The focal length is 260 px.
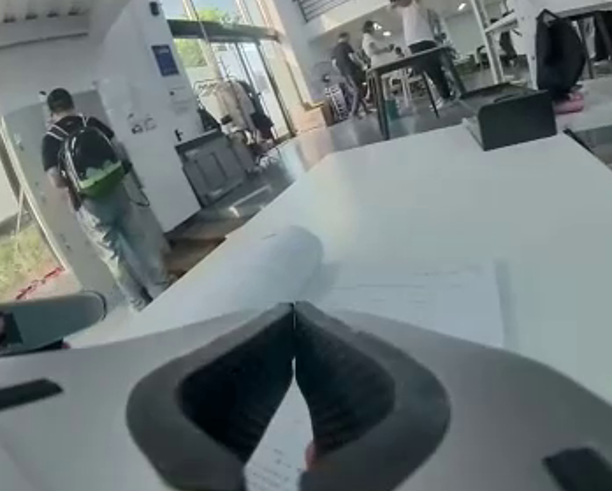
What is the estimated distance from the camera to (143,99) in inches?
88.63

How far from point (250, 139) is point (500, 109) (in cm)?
372.6

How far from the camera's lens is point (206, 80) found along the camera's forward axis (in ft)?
11.07

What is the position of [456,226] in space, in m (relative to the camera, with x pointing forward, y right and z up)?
(0.282, 0.170, 0.016)

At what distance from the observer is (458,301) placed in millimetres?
204

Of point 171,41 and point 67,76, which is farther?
point 171,41

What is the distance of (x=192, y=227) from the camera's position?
2442 millimetres

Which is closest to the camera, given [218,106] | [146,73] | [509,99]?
[509,99]

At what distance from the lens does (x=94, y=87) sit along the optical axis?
1.74 m

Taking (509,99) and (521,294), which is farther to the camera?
(509,99)

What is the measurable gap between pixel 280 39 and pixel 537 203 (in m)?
6.24

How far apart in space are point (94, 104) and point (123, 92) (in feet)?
1.39

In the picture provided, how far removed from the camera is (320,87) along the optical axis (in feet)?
16.88

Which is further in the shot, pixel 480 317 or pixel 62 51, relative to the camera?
pixel 62 51

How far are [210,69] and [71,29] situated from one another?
87.94 inches

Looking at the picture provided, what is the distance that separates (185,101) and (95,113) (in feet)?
4.36

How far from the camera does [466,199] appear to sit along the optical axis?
0.31 meters

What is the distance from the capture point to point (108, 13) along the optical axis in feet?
5.08

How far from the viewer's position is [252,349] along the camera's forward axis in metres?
0.09

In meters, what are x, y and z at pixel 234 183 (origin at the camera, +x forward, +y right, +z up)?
(3.095, -0.870, 0.727)

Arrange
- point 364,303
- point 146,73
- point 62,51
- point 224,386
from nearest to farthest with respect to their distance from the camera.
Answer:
point 224,386 < point 364,303 < point 62,51 < point 146,73

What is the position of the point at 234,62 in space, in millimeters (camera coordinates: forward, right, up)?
(3849, -1277, 3188)

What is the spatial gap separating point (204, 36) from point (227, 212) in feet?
10.71
